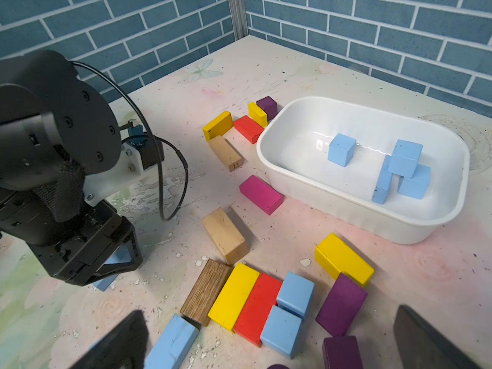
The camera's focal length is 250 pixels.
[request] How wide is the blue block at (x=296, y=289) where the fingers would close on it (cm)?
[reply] 2.9
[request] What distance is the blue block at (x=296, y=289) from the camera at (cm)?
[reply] 25.2
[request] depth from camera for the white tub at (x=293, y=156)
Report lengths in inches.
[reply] 16.3
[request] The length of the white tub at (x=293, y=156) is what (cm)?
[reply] 24.9
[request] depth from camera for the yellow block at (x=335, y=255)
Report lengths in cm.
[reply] 27.1
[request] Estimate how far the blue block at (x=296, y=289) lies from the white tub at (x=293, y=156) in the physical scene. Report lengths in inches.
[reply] 8.3
